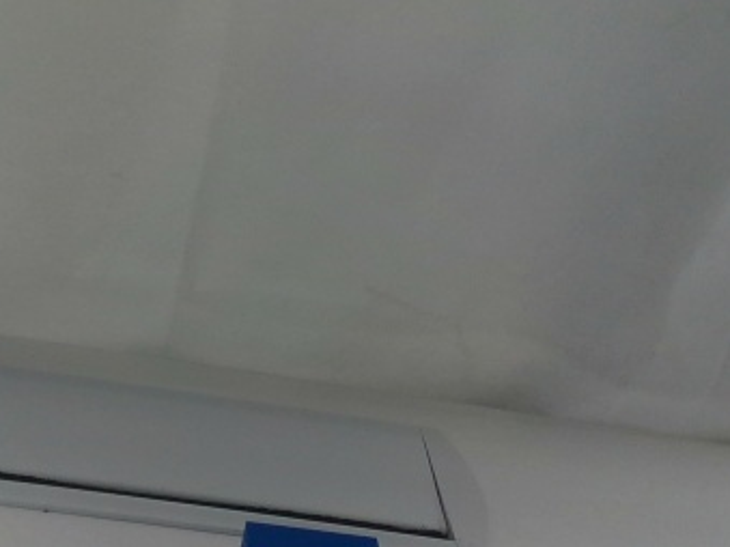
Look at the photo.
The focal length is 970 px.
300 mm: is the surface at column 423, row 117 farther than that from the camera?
yes
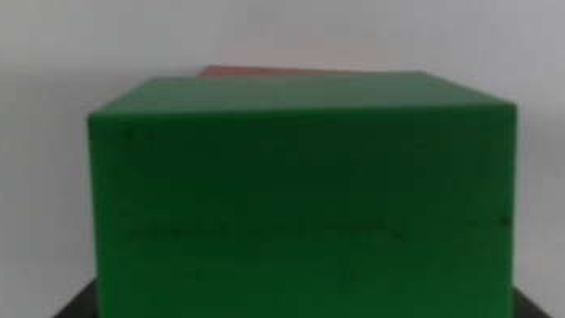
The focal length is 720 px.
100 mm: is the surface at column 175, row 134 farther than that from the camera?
no
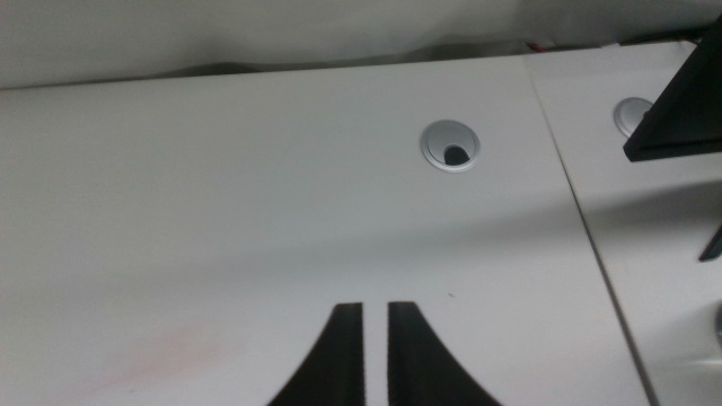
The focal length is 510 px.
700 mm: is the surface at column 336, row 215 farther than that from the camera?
no
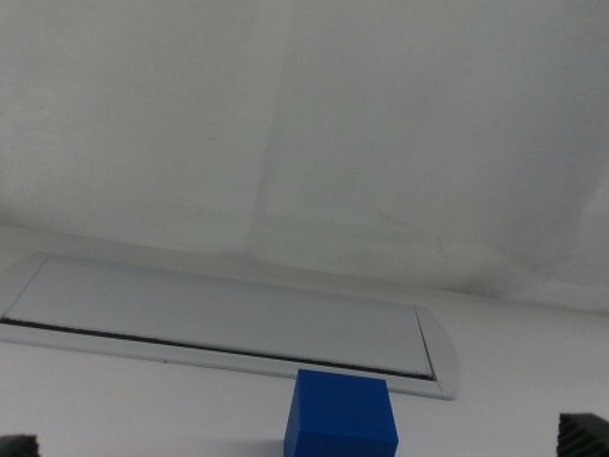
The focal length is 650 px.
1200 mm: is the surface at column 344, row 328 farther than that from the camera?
no
